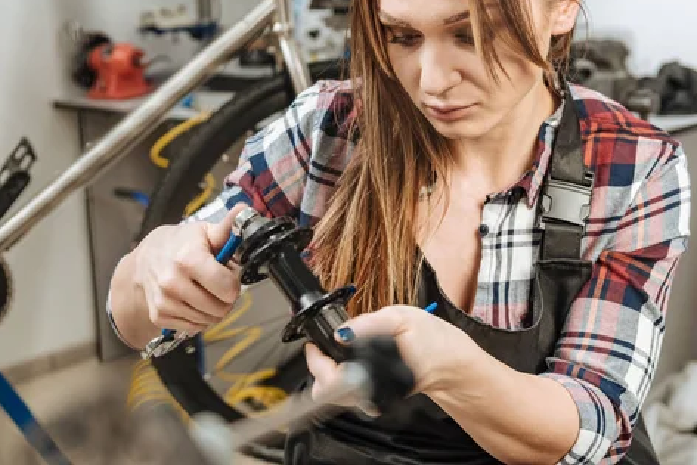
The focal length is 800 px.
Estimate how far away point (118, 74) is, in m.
1.726
